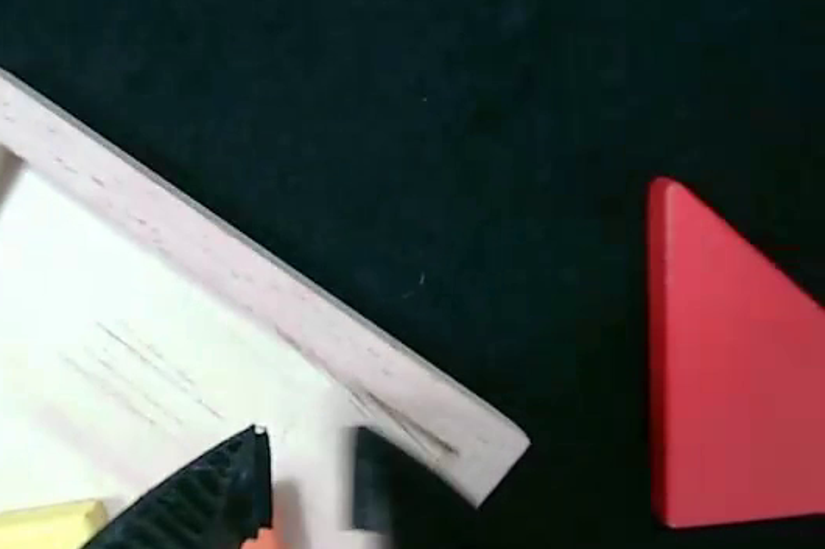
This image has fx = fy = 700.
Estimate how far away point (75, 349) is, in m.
0.14
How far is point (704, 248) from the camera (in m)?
0.13
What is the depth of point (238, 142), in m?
0.13
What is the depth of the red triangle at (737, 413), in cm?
14.4
